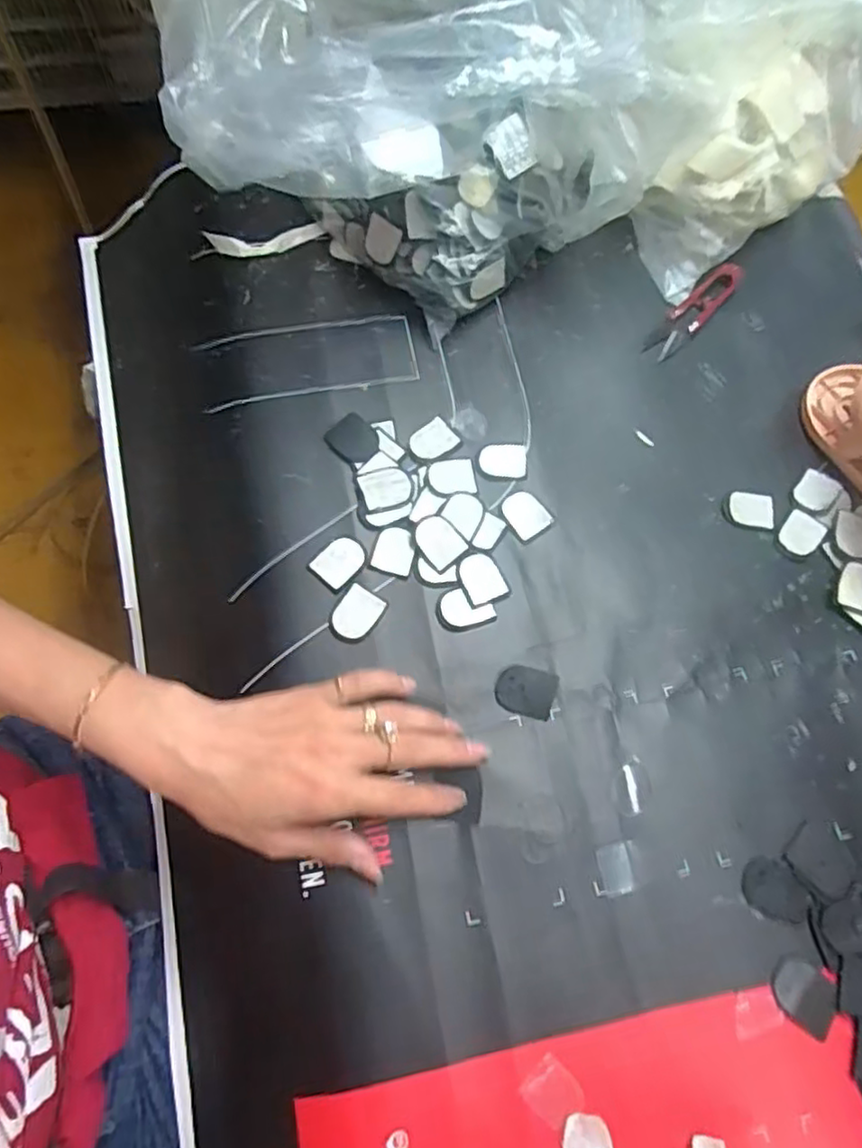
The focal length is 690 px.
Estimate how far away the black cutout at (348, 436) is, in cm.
45.1
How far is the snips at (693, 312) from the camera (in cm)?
49.6
